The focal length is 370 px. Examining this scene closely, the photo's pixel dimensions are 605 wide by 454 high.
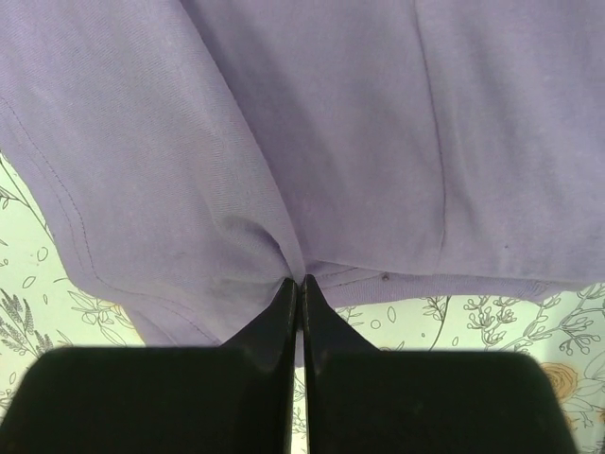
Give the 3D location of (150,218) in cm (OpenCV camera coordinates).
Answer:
(-7.2, -0.6, 17.6)

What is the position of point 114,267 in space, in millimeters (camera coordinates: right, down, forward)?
(-97, 19, 190)

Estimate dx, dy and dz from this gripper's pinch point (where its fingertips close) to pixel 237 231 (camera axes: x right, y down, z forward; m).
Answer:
(-0.027, -0.019, 0.014)

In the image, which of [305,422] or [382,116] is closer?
[305,422]

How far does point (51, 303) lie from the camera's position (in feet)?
0.733

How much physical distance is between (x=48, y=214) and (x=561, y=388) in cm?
31.1

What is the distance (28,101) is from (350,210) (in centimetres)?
15.1

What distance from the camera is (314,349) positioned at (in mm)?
75

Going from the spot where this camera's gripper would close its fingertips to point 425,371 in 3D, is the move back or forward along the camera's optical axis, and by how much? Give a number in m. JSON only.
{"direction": "back", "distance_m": 0.117}

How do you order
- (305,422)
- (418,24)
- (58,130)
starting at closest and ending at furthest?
(305,422), (418,24), (58,130)

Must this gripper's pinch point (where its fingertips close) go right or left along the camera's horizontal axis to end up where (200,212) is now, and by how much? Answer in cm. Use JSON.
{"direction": "left", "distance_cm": 4.5}

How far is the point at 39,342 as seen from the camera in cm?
24.0

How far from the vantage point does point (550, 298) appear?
0.654ft

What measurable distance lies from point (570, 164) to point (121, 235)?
0.209 m

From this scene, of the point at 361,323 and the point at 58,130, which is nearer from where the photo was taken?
the point at 58,130

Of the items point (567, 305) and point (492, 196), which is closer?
point (492, 196)

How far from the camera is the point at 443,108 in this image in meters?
0.153

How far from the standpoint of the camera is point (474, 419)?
0.030m

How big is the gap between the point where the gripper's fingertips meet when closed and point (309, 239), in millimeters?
36

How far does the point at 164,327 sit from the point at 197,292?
0.046 m

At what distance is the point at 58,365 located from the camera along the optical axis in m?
0.033

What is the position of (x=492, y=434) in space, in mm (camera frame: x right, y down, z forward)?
(15, 16, 29)

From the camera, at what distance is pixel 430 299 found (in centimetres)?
20.4

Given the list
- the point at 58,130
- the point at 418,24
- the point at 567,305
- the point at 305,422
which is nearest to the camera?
the point at 305,422

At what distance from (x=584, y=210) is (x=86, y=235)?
23.7 cm

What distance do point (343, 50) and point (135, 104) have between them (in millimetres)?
88

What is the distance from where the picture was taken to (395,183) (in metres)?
0.170
